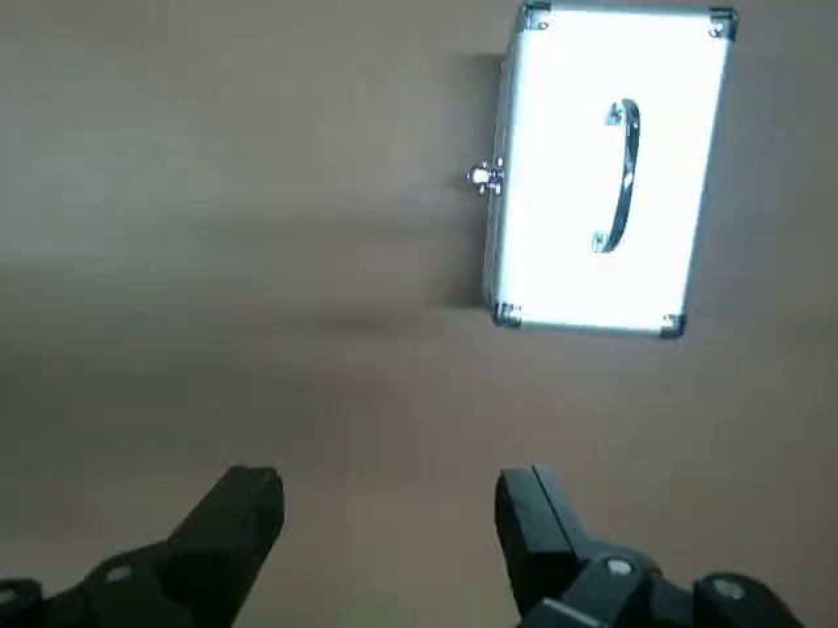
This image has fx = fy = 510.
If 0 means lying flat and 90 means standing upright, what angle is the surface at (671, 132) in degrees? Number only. 10
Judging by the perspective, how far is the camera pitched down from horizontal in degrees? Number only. 77
